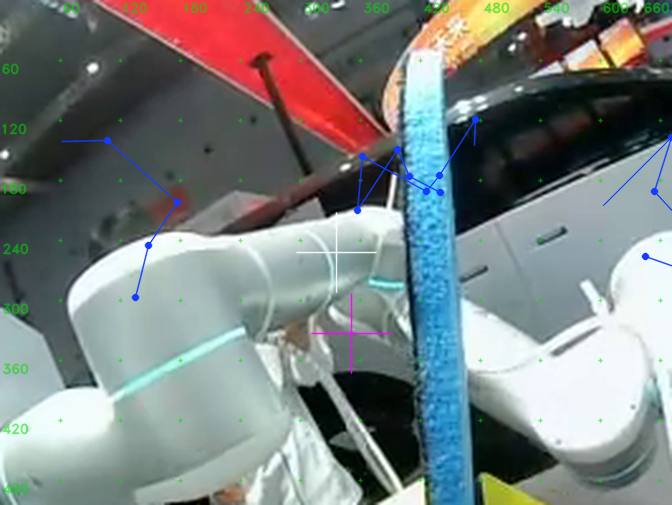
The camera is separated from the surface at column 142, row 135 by 7.01 m.
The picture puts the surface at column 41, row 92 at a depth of 5.98 m.
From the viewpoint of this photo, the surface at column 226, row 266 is 0.41 m away.
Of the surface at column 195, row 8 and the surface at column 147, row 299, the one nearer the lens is the surface at column 147, row 299.
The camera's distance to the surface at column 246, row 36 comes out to 6.45 m.
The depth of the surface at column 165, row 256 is 0.38 m.
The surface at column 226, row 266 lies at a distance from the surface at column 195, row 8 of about 6.25 m.
